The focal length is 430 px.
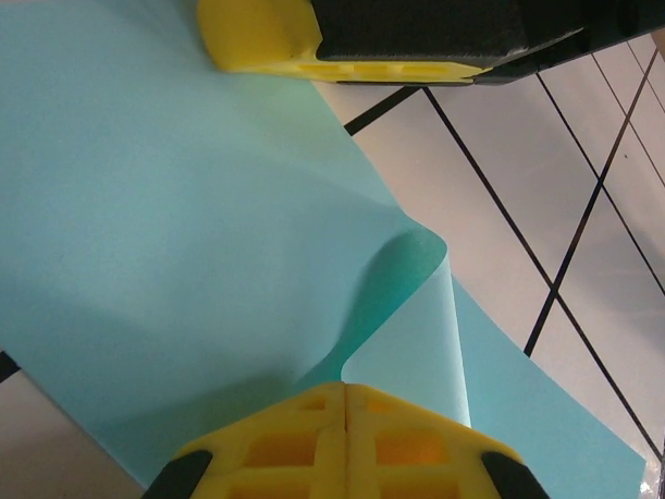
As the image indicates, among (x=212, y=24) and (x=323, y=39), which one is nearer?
(x=323, y=39)

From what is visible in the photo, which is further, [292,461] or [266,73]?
[266,73]

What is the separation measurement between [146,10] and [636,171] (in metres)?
0.303

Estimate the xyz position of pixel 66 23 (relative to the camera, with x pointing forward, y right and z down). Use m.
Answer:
(0.090, -0.056, -0.047)

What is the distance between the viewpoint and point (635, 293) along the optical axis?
226mm

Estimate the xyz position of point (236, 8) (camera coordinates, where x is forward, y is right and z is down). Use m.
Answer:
(0.090, -0.020, -0.051)

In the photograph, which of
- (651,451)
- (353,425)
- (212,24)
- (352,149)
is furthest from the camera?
(651,451)

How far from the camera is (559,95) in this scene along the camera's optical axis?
0.783 ft

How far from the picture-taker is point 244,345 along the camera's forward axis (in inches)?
3.69

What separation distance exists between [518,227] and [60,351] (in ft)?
0.528

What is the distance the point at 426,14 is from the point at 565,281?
15.1 centimetres

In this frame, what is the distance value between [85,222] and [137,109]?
29 millimetres

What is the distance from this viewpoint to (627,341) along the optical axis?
0.205 m

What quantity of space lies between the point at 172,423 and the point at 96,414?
1.3 centimetres

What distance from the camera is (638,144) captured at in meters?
0.300

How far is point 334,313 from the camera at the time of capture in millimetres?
110

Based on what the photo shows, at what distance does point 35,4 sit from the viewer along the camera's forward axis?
3.43 inches

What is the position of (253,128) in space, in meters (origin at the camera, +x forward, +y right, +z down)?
(0.111, -0.020, -0.031)

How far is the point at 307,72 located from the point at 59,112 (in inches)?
2.20

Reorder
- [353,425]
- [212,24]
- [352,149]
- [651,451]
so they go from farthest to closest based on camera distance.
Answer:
1. [651,451]
2. [352,149]
3. [212,24]
4. [353,425]

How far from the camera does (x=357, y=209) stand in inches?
4.90

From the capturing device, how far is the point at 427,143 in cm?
15.3

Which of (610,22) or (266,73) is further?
(266,73)
